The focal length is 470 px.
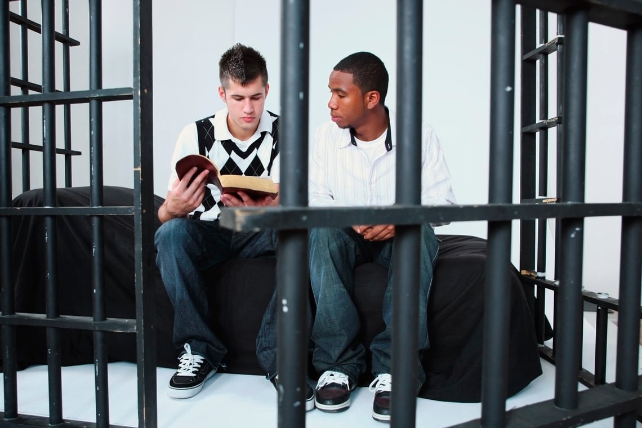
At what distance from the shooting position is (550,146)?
271 cm

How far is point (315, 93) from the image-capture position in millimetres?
3000

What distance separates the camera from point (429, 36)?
111 inches

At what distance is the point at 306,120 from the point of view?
0.44m

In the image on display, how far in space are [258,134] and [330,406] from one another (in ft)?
3.04

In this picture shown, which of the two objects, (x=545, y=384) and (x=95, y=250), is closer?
(x=95, y=250)

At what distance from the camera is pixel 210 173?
1.16m

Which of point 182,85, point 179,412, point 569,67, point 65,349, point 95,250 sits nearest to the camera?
point 569,67

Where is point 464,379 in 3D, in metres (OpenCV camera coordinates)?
(0.37, 0.42, 1.19)

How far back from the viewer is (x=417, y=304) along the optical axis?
19.2 inches

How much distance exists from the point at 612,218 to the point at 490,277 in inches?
92.8

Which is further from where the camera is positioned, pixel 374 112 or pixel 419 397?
pixel 374 112

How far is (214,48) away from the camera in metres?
3.16

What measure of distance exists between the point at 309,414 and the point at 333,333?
208 millimetres

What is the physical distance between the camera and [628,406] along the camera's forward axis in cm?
61

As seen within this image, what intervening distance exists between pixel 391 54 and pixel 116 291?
221 cm

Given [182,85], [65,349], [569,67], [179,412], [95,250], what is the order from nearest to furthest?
1. [569,67]
2. [95,250]
3. [179,412]
4. [65,349]
5. [182,85]

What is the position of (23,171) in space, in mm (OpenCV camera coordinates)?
(-1038, -149, 1627)

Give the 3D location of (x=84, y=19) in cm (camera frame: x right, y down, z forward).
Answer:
(-167, -137, 329)

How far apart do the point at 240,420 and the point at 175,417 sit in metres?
0.16

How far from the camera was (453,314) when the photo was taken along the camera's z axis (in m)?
1.23

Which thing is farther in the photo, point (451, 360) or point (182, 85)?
point (182, 85)

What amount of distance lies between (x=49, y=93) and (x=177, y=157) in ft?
2.08
